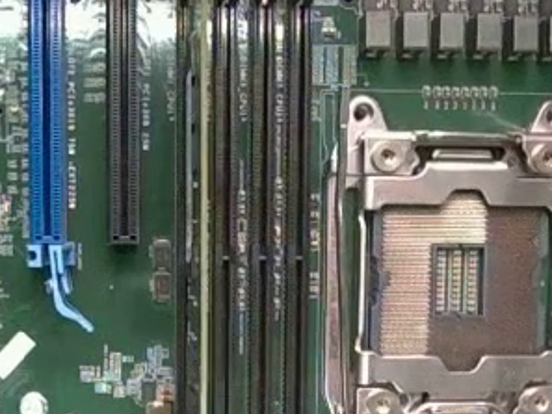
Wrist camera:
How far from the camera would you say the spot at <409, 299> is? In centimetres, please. 21.4
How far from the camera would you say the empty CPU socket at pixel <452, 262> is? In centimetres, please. 21.8
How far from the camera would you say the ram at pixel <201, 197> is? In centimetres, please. 20.4
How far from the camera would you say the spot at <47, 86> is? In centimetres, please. 19.3
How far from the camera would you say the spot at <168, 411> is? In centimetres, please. 20.2
